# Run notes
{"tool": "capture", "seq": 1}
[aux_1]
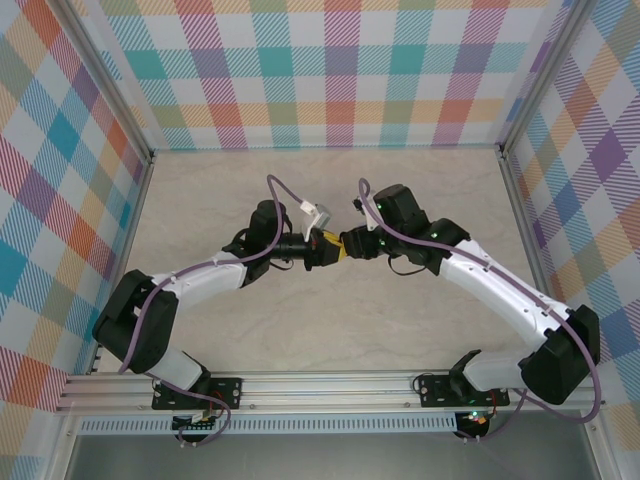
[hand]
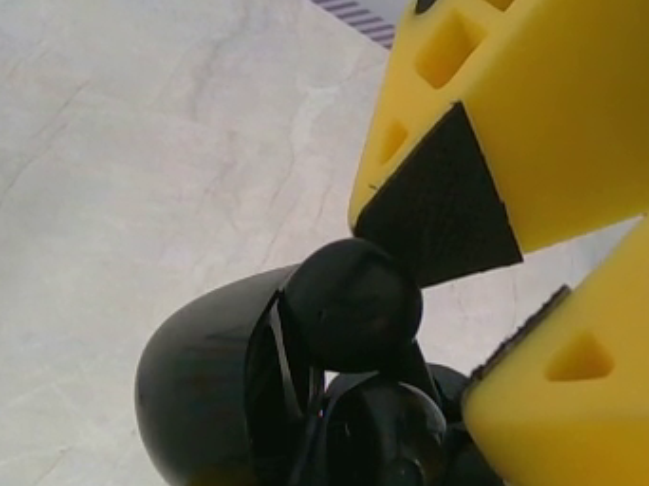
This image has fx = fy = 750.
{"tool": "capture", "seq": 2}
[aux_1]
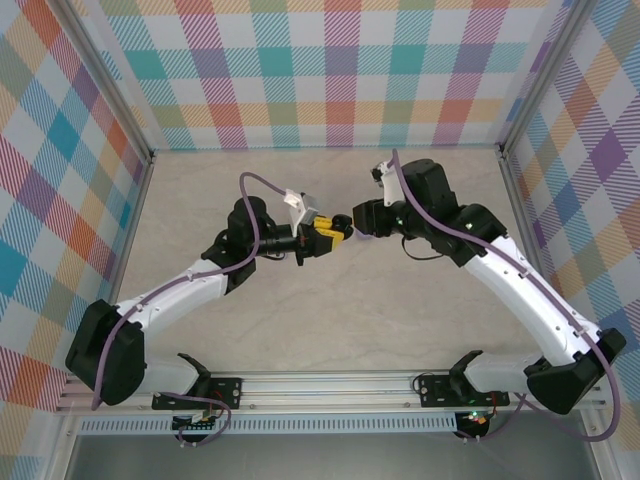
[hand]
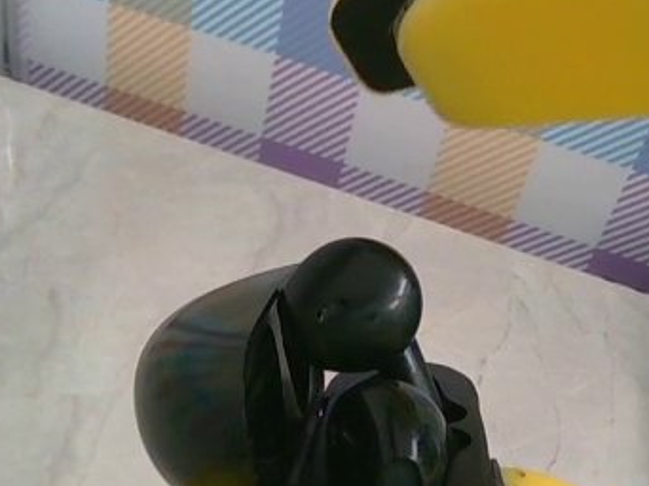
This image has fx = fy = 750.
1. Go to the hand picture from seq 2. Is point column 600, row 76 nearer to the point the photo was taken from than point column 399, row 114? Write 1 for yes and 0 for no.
1
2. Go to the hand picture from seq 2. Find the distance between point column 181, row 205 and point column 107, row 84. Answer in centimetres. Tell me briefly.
Close to 25.2 cm.
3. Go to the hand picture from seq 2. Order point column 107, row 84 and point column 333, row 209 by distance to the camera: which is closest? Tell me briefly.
Closer: point column 333, row 209
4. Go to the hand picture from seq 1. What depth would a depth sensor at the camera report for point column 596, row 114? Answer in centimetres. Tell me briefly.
Approximately 9.7 cm.
